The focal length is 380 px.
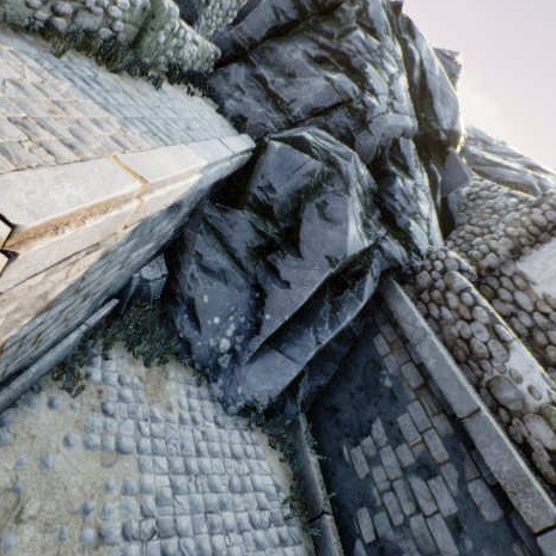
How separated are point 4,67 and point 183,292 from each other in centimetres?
449

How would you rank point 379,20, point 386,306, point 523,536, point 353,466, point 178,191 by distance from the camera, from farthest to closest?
point 379,20 > point 386,306 > point 353,466 > point 523,536 > point 178,191

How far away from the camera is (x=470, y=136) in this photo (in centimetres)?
1852

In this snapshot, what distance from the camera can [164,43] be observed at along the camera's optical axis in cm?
672

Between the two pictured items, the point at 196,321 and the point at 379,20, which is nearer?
the point at 196,321

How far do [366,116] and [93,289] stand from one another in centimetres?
631

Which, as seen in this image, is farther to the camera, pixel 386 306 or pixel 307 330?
pixel 386 306

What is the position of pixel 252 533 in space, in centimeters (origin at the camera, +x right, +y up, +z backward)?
(-38, -363, -575)

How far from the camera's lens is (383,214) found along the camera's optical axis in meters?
8.15

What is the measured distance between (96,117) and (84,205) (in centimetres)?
188

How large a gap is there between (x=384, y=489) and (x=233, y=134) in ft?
22.6

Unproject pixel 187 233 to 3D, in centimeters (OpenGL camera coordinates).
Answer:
(-178, 88, -731)

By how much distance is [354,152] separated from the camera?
743 cm

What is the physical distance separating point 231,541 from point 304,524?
5.17 feet

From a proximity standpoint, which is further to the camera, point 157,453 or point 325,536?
point 325,536

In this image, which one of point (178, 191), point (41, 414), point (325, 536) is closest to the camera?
point (178, 191)

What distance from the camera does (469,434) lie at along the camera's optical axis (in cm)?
577

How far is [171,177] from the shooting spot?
3751mm

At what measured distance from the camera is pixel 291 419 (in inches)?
305

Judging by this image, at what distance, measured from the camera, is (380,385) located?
7238mm

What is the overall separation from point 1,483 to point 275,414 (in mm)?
4627

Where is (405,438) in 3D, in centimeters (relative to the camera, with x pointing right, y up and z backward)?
(203, -254, -649)

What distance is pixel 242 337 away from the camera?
7.33 meters
